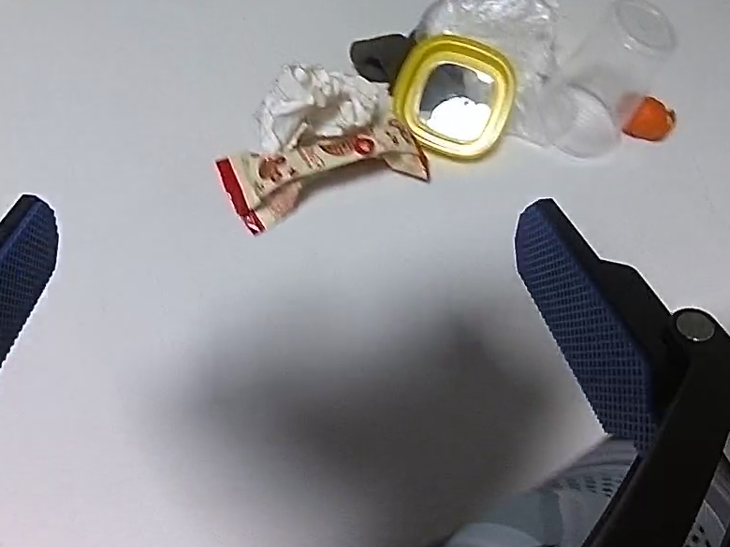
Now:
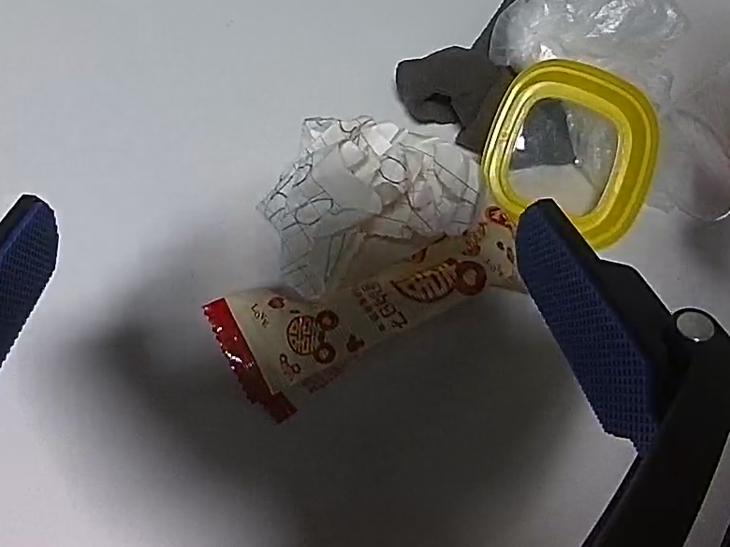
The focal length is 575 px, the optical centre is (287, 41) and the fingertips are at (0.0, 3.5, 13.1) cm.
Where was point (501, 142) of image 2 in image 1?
[411, 90]
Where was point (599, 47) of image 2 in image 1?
[483, 29]
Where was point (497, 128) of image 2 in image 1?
[407, 80]
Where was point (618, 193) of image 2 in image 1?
[492, 125]
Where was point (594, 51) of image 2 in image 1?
[480, 32]
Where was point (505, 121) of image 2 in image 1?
[414, 76]
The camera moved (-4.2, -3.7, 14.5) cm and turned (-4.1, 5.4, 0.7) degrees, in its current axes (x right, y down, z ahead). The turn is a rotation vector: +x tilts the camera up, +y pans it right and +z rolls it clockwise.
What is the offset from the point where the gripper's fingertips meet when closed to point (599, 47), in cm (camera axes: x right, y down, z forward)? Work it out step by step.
Match in image 1: (483, 29)
Lens distortion: too large to triangulate
Depth ≈ 22.2 cm
Right of the camera ≈ 13.5 cm
Down from the camera ≈ 0.3 cm
From the fingertips = (right, down, depth) − fingertips = (13.5, 0.3, 22.2) − (0.0, 3.5, 13.1) = (13.5, -3.2, 9.1) cm
Would the fingertips close on that exact spot? no
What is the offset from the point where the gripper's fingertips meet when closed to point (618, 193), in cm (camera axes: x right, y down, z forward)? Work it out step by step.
Match in image 1: (492, 125)
Lens distortion: too large to triangulate
Depth ≈ 20.3 cm
Right of the camera ≈ 13.6 cm
Down from the camera ≈ 6.3 cm
From the fingertips = (right, down, depth) − fingertips = (13.6, 6.3, 20.3) − (0.0, 3.5, 13.1) = (13.6, 2.8, 7.2) cm
Would the fingertips close on that exact spot? no
